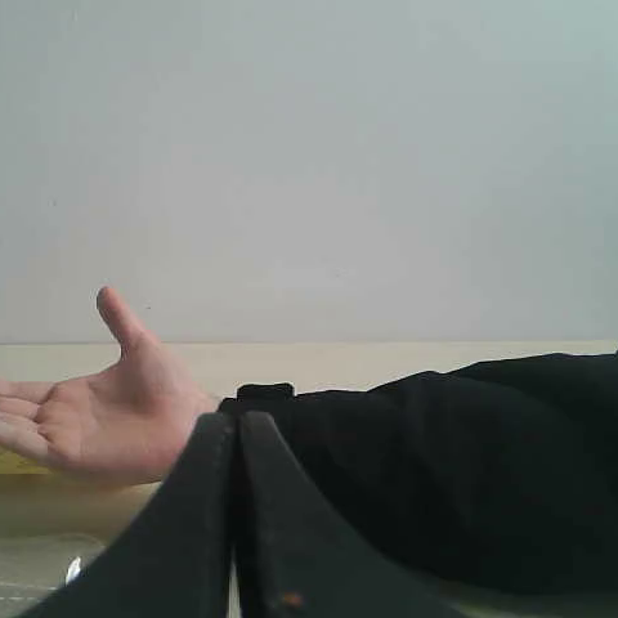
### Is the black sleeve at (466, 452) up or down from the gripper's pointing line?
It's down in the gripper's frame.

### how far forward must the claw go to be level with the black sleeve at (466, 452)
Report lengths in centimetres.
About 13.9 cm along the axis.

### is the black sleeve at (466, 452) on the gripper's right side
Yes.

